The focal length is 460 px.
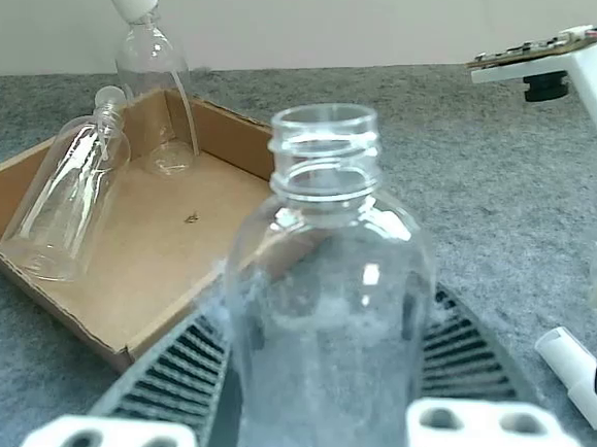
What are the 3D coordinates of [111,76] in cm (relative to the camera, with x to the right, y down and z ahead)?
(-17.1, -13.4, 42.5)

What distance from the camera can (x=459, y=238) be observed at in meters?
0.280

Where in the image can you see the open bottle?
(324, 227)

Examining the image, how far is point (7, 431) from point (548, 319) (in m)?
0.256

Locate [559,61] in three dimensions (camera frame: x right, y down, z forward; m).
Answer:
(0.079, -0.049, 0.141)

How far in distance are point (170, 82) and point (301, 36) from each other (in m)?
0.181

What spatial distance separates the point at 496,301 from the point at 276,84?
0.872 feet

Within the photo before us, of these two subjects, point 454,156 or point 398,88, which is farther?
point 398,88

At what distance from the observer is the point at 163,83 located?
11.09 inches

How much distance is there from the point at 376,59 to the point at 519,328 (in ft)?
0.970

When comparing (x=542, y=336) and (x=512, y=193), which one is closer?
(x=542, y=336)

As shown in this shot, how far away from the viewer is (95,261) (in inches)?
10.31

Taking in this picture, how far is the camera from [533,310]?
24.4cm

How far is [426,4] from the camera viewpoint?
1.343 feet

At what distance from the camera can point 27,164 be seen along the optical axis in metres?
0.268

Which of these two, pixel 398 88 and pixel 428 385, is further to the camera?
pixel 398 88

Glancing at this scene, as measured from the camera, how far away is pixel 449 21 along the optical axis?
421mm

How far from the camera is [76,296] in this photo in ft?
0.801
